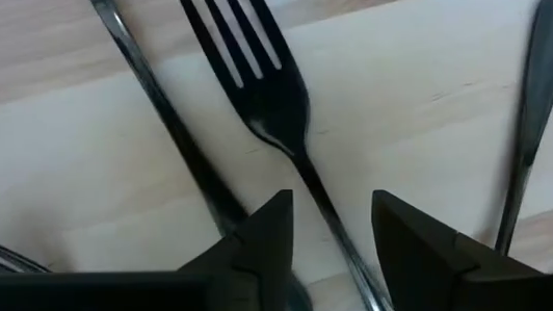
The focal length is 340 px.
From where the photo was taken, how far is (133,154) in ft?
0.361

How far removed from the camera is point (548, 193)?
0.117 meters

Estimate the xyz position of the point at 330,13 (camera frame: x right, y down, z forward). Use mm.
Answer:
(17, -44, 102)

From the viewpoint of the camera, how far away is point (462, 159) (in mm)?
113

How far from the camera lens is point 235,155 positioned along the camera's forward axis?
0.364 feet

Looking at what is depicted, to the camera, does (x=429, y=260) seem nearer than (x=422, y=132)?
Yes

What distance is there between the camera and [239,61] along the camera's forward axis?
0.342ft

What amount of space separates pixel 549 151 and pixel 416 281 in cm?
8.4

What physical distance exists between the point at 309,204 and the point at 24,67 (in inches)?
3.78

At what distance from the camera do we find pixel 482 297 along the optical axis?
0.050 meters

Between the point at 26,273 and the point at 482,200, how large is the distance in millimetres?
158

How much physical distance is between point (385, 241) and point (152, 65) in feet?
0.280

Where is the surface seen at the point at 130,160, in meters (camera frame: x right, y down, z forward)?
(-0.046, 0.002, 0.110)

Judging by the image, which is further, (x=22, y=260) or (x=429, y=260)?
(x=22, y=260)

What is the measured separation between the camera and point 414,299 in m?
0.074

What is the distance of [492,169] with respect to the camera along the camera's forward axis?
0.114m

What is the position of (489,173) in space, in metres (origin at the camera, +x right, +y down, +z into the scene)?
(0.076, 0.006, 0.114)

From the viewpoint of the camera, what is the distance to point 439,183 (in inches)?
4.52

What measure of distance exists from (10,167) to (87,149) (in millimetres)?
24

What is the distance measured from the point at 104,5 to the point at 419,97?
0.101 m

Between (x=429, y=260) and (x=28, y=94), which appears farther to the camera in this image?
(x=28, y=94)
